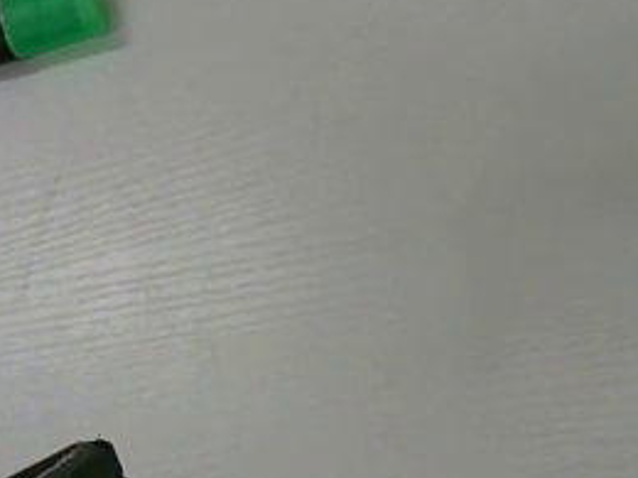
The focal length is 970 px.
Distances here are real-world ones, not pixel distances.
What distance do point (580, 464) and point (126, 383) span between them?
0.480ft

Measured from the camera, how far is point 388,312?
1.005 ft

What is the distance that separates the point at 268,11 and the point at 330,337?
115 mm

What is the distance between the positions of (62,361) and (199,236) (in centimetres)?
6.1

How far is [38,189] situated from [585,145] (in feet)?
0.600

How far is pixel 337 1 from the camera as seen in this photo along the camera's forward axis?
33.6cm

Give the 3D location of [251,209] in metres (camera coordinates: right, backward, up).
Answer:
(-0.022, -0.323, 0.009)

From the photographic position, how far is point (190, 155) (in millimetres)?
332

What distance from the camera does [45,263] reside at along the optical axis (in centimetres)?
33.1

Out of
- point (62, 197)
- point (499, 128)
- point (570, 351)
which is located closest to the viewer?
point (570, 351)

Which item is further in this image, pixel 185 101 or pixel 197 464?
pixel 185 101

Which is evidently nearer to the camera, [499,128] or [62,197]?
[499,128]

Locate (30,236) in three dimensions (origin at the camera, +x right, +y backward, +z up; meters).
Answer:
(-0.096, -0.335, 0.000)

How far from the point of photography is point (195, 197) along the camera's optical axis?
328 millimetres

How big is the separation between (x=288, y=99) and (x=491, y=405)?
0.122 metres

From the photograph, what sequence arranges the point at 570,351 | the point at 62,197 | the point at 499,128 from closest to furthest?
the point at 570,351, the point at 499,128, the point at 62,197

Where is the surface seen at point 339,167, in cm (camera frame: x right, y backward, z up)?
(0.7, -32.1, 2.3)

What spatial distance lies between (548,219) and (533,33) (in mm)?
64

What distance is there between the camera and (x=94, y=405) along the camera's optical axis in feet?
1.037

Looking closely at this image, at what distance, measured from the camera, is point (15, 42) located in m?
0.341

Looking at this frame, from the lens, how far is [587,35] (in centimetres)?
31.8

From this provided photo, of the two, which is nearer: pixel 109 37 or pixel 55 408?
pixel 55 408

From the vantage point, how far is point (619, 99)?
31.1cm
